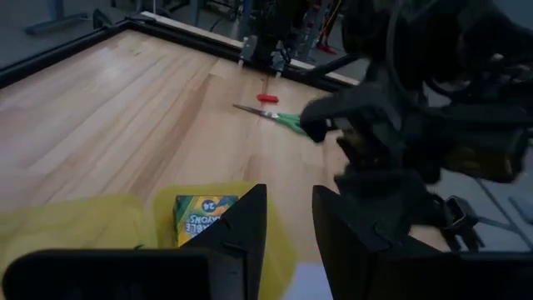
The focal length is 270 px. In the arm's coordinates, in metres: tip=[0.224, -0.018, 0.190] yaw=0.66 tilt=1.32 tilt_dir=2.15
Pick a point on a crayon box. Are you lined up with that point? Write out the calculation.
Crayon box: at (197, 218)
Where the gripper would land if lowered vertically: below the image
Offset right in the image ≈ -0.039 m
Offset up in the image ≈ 0.113 m
Image right, in the arm's axes = (cos(yaw), sin(yaw)) = (cos(0.66), sin(0.66)) = (0.790, 0.613)
Image up, in the arm's axes = (-sin(yaw), cos(yaw)) = (-0.613, 0.790)
Move = offset right × image right + offset up × image up = -0.039 × (0.790, 0.613) + 0.113 × (-0.613, 0.790) = (-0.100, 0.065) m
Goal = tip + move = (0.224, -0.018) + (-0.100, 0.065) = (0.124, 0.047) m
Length of the move = √((-0.100)² + 0.065²) = 0.119 m
Lined up (within 0.02 m)? 0.119 ≥ 0.02, so no
